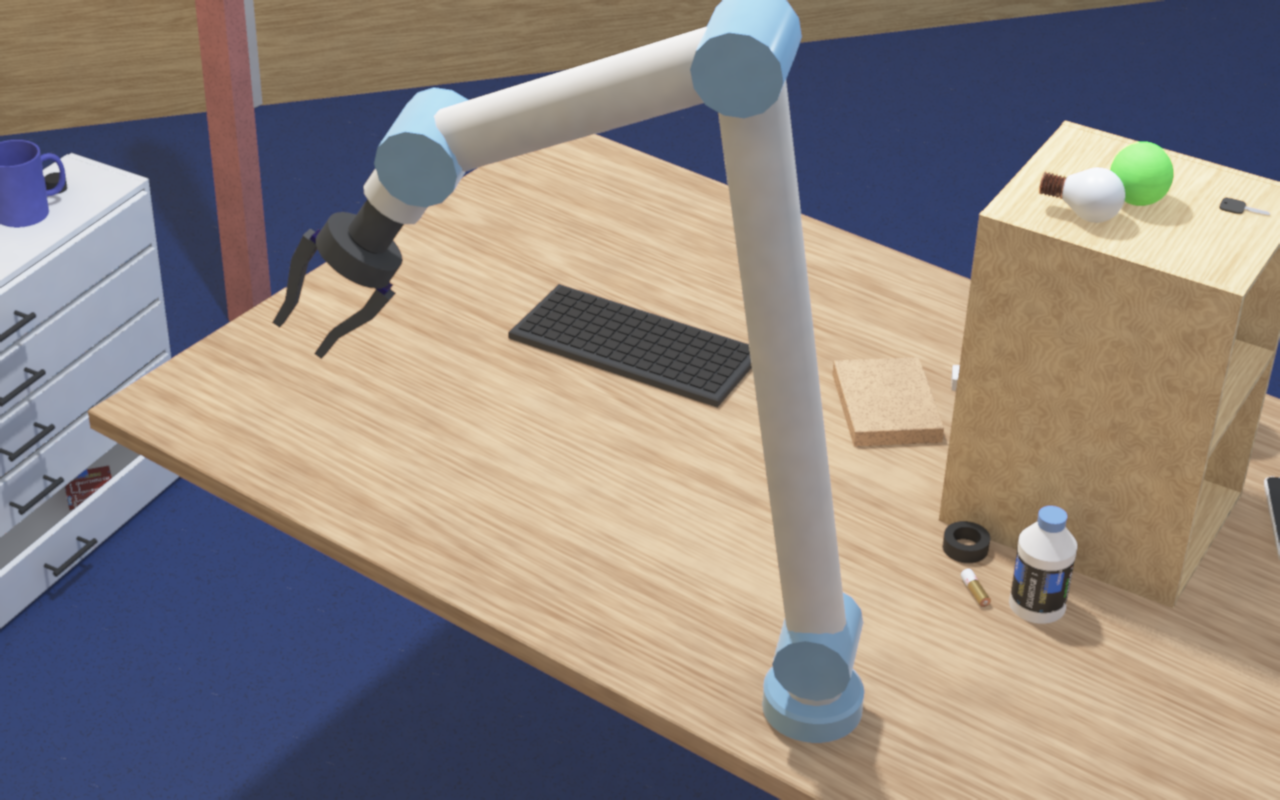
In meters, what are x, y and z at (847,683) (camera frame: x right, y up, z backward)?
(0.208, -0.284, -2.197)

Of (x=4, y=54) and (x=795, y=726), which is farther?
(x=4, y=54)

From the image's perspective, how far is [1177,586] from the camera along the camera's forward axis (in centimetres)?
241.2

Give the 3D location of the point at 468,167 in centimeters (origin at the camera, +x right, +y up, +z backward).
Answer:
(-15.8, 21.4, -202.1)

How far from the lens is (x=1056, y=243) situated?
226.7 centimetres

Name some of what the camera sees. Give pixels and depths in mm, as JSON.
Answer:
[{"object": "bottle", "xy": [1043, 568], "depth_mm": 2359}]

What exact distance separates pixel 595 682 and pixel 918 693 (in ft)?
1.119

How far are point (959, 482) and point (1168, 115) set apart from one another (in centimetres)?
291.8

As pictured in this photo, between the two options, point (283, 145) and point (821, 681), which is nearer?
point (821, 681)

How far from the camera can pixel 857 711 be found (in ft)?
7.380

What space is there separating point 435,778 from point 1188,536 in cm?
144.4

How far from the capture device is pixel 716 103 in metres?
1.851

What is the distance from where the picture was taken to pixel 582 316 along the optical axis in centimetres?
283.7

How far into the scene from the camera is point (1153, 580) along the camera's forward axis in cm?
242.5

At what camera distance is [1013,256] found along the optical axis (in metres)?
2.303

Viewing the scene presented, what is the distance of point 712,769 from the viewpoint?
11.253 feet

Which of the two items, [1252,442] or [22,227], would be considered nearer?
[1252,442]

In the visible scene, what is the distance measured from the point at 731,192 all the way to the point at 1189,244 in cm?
59.0
